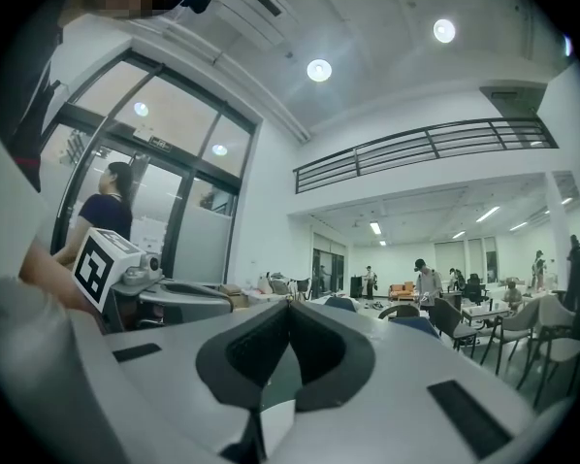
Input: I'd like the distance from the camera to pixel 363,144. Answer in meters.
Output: approx. 3.395 meters
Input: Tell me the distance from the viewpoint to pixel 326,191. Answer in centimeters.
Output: approx. 363.4 centimeters
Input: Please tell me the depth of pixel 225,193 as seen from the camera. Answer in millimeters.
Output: approx. 3326 millimeters
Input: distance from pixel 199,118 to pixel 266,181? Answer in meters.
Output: approx. 2.440 meters
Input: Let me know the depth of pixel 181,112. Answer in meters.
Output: approx. 2.425 meters
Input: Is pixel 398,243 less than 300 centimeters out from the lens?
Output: no
